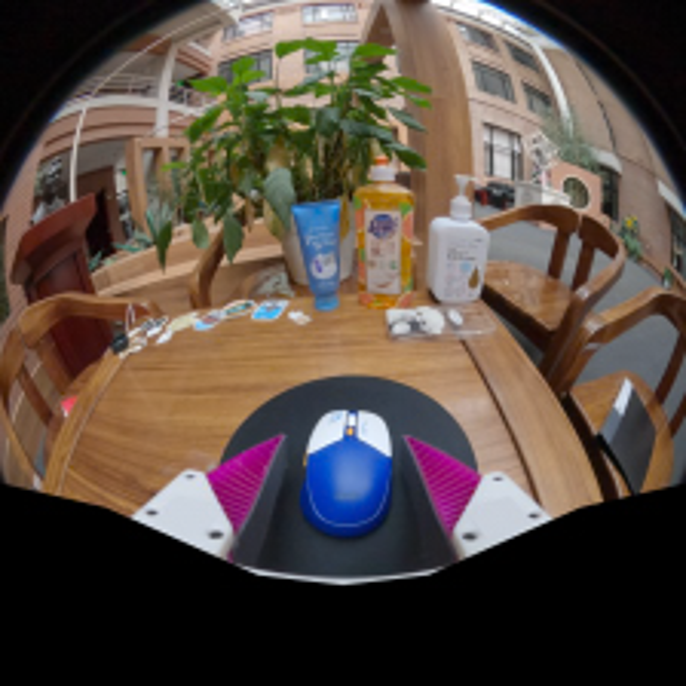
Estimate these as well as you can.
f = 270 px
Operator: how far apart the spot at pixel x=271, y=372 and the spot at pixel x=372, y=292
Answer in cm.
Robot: My estimate is 18.4 cm.
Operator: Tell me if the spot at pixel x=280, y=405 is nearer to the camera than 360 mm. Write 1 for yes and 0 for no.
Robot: 1
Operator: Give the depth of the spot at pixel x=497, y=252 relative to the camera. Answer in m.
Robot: Roughly 2.222 m.
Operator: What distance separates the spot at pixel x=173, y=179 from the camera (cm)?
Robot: About 381.4 cm from the camera.
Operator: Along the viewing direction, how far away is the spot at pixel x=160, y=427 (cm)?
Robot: I'd estimate 23.1 cm.
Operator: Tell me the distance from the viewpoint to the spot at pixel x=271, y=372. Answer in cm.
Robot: That's 29.9 cm.
